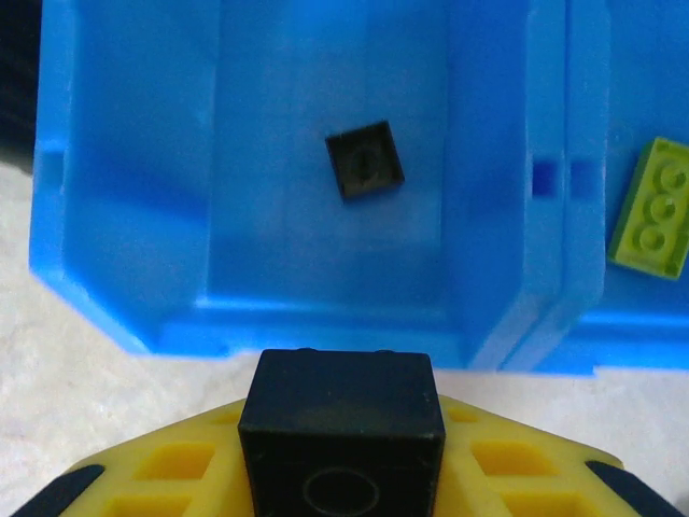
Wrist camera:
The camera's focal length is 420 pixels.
which one is more distant the lime-green brick near (x=652, y=208) or the black brick near (x=342, y=442)
the lime-green brick

Along the viewing direction, how far away is point (x=278, y=84)?
22.9 cm

What's the depth to point (x=355, y=147)?
20.6 cm

